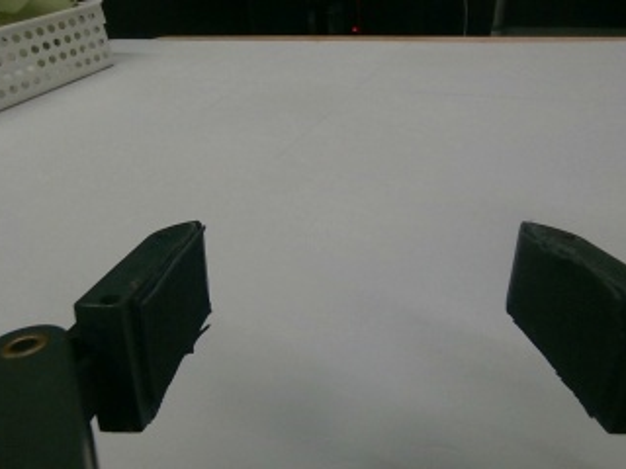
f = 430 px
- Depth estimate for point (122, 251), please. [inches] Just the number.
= 9.1
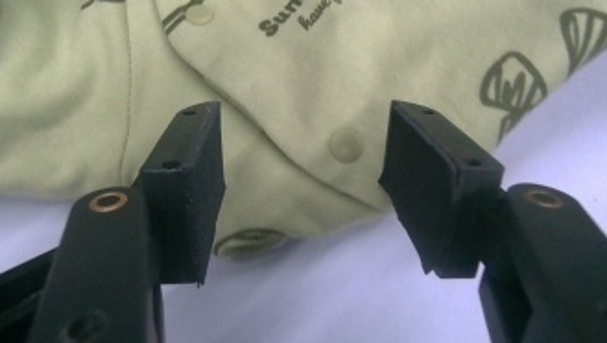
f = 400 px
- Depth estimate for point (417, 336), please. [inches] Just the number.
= 5.1
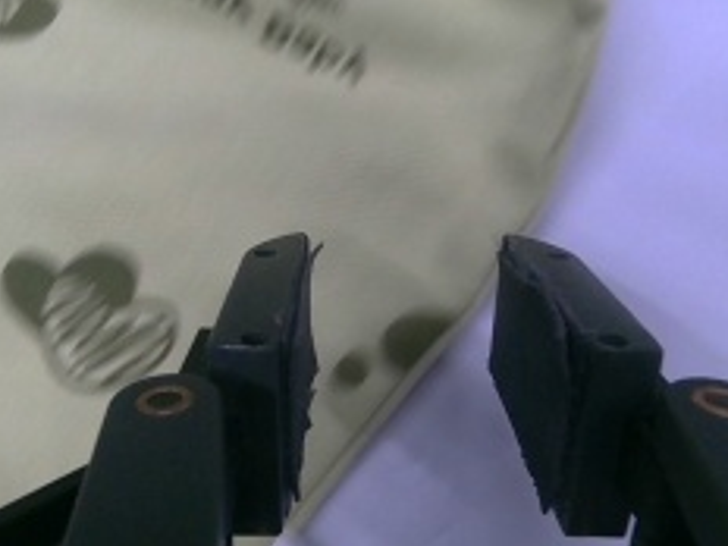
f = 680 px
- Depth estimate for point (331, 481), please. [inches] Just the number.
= 4.7
